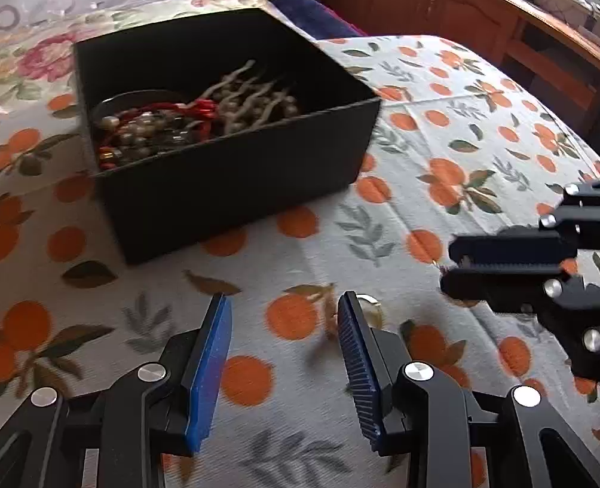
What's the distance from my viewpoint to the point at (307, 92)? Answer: The depth is 19.8 cm.
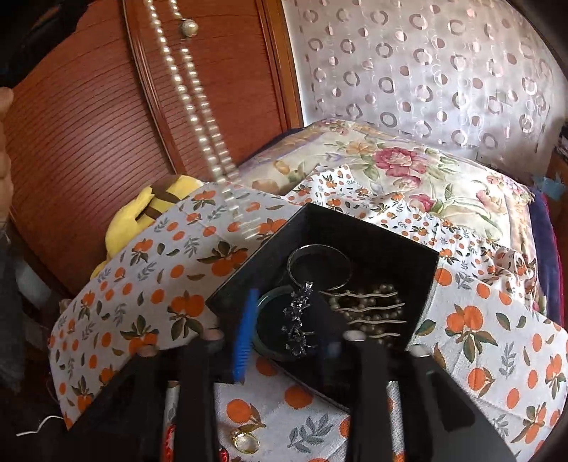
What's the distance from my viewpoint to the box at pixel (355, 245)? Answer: The depth is 18.7 cm.
